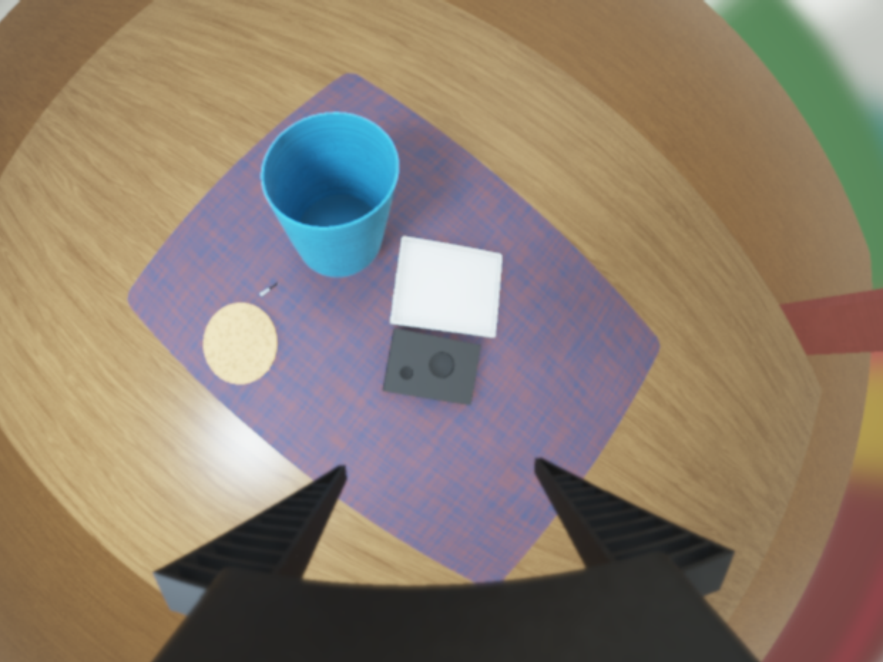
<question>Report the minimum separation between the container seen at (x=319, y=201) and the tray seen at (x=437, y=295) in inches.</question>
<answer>0.9</answer>
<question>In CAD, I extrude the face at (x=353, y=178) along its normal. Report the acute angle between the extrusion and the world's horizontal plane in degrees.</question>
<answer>1</answer>
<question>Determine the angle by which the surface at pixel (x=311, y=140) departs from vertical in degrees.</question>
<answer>0</answer>
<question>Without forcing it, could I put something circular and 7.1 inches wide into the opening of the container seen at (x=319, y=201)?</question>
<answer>no</answer>
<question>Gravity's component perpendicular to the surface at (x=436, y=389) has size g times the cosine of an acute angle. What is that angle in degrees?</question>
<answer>0</answer>
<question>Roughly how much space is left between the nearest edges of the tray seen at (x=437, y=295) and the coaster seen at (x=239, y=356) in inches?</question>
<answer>4.9</answer>
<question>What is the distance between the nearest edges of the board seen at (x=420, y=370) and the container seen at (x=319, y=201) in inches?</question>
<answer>2.9</answer>
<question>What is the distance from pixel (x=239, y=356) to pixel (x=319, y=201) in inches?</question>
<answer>7.6</answer>
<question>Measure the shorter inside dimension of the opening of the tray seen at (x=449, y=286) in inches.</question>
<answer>3.6</answer>
